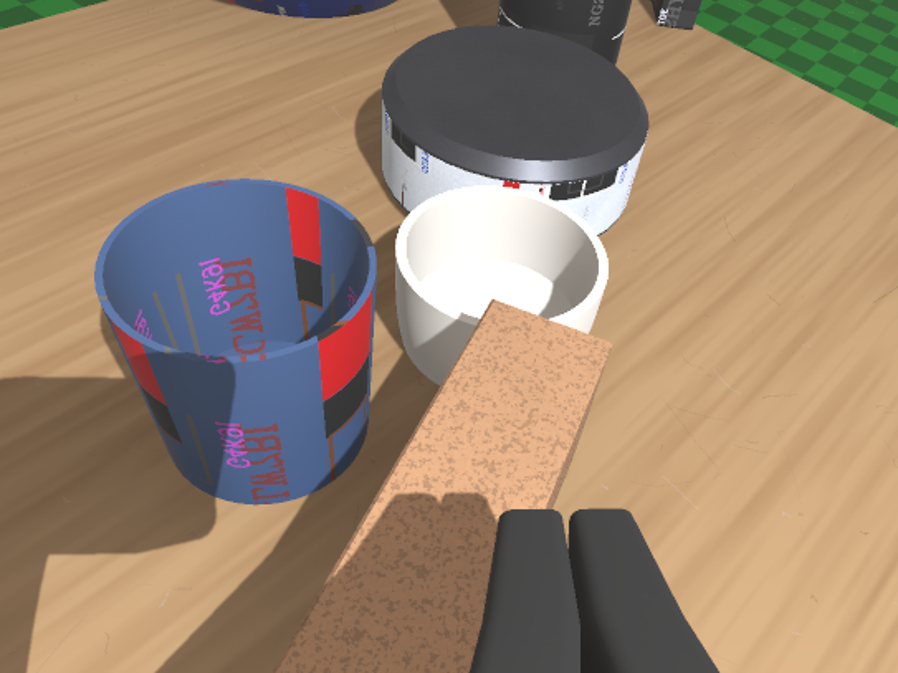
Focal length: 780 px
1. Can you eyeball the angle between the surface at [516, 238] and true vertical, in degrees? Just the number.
3
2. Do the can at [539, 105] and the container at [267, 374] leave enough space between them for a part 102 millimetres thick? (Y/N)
N
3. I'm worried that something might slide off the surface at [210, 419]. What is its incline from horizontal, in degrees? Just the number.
88
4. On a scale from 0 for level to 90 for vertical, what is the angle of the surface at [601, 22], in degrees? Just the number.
90
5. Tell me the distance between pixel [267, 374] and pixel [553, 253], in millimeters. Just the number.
107
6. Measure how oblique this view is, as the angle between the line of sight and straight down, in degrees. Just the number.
43
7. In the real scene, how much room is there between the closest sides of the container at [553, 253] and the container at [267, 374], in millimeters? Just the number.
13
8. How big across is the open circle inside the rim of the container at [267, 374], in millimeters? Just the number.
50
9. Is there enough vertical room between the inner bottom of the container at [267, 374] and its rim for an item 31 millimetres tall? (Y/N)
Y
